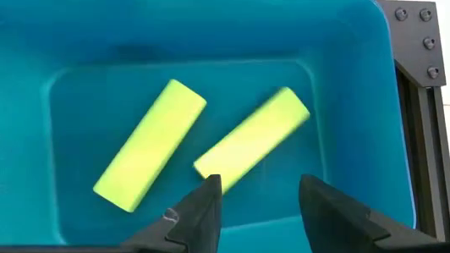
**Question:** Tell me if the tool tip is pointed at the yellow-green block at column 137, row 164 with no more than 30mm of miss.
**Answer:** No

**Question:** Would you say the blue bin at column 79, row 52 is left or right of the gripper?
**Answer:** Left

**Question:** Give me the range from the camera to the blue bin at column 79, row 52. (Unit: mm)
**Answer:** 144mm

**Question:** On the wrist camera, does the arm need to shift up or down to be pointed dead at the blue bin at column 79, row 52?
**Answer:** Up

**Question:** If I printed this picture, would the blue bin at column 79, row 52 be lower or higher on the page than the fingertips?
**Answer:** Higher

